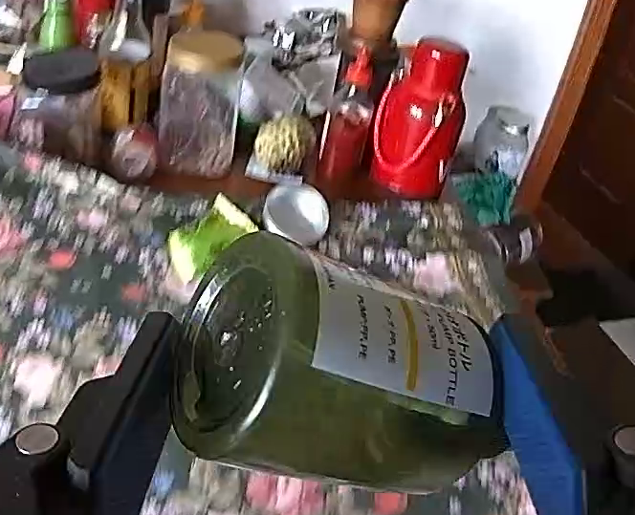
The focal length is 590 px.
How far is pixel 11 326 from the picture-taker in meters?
0.465

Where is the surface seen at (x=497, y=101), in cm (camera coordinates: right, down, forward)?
(34.7, -29.5, 106.1)

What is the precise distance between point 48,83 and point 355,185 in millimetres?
388

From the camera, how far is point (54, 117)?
55.2 cm

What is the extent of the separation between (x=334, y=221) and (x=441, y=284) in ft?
0.459

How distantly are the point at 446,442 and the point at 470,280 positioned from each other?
537mm

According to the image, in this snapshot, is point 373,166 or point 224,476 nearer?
point 224,476

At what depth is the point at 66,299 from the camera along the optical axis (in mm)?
505

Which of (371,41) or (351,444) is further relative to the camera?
(371,41)

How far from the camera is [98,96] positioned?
23.71 inches

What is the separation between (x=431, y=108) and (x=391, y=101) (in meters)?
0.056

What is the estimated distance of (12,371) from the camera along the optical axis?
17.05 inches

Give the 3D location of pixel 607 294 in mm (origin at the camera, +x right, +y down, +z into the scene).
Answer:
(968, 149, 1800)

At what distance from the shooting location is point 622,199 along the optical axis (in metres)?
1.824

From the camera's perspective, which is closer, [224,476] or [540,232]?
[224,476]

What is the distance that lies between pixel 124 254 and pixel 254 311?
49.5cm

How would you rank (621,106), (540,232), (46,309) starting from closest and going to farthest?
(46,309) < (540,232) < (621,106)

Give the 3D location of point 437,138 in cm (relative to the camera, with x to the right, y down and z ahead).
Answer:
(13.8, -13.6, 65.5)

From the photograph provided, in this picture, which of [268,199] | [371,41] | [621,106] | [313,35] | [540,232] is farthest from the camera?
[621,106]

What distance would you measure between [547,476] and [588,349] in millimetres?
985

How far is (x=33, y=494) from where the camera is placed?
0.070 m

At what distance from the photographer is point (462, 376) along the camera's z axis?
107 millimetres

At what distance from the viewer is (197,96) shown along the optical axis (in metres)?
0.632
